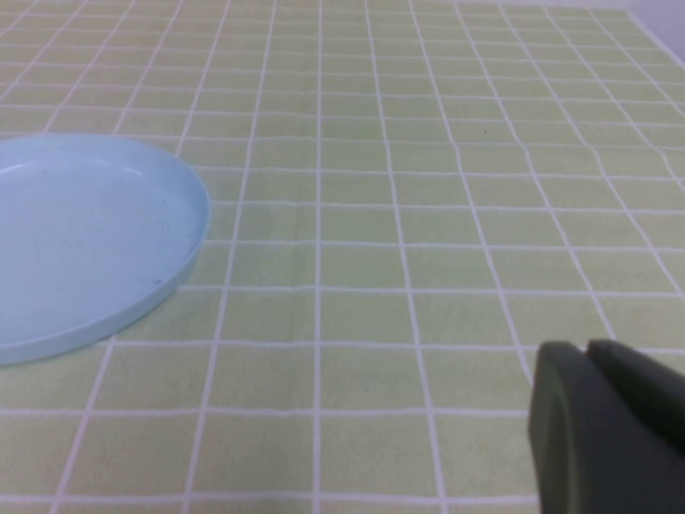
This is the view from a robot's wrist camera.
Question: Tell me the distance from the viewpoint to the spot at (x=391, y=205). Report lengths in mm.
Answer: The spot at (x=391, y=205) sits about 426 mm away.

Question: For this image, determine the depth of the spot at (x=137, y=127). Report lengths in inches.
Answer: The spot at (x=137, y=127) sits about 19.0 in away.

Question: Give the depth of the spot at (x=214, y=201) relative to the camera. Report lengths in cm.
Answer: Depth: 41.6 cm.

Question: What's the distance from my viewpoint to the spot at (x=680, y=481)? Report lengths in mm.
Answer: The depth is 71 mm.

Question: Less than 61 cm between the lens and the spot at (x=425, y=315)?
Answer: yes

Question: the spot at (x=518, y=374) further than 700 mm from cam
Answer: no

